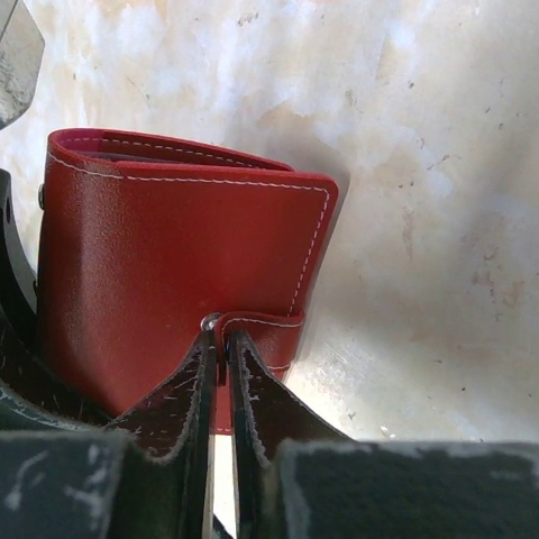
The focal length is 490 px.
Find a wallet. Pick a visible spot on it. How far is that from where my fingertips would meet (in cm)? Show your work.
Where the fingertips would meet: pixel (225, 340), depth ≈ 14.9 cm
Wallet: pixel (186, 229), depth ≈ 12.4 cm
Ahead = object depth - fingertip depth = 12.4 - 14.9 = -2.5 cm
Right of the fingertips ≈ -0.9 cm
Down from the fingertips ≈ -3.1 cm
Distance = √(ahead² + right² + down²) = √((-2.5)² + (-0.9)² + (-3.1)²) = 4.1 cm
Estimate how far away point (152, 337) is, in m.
0.14
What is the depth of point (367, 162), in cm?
12.4
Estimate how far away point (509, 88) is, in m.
0.10
